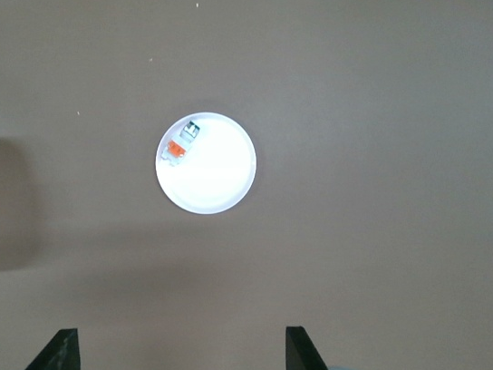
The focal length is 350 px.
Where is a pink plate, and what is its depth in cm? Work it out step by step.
Position in the image: (217, 178)
Endpoints: (206, 112), (206, 214)
Span in pixels = 214 - 112 = 102 px
Real span ~ 18.6 cm
Depth = focal length * real span / span in pixels = 350 * 18.6 / 102 = 63.8 cm
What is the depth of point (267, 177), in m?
0.662
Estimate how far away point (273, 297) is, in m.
0.685
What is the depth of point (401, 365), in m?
0.694
